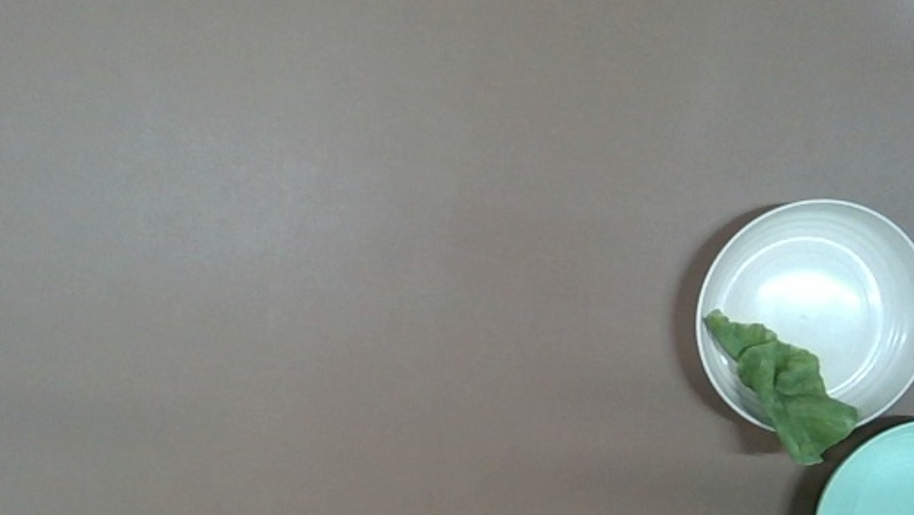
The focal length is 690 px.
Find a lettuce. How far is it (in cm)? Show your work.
Location: (783, 386)
Endpoints: (750, 323), (831, 446)
Size in pixels = √((831 - 750)² + (446 - 323)²) = 147 px
Physical size ≈ 12.1 cm
Depth = focal length × physical size / size in pixels = 690 × 12.1 / 147 = 56.8 cm
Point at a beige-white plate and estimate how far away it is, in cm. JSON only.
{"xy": [836, 274], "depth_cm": 58.2}
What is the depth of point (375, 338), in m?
0.60
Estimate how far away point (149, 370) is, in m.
0.61
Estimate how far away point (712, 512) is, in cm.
61.5
